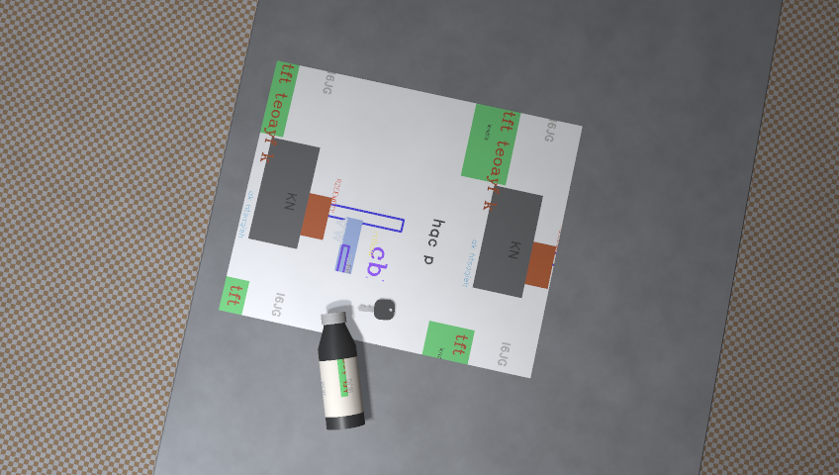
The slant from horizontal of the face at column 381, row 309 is 0 degrees.
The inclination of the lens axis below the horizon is 86 degrees.
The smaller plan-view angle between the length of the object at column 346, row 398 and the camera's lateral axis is 83 degrees.
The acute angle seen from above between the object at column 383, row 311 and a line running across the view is 4 degrees.
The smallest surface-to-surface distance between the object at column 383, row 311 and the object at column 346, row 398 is 20 mm.
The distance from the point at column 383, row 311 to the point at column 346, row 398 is 117 mm.
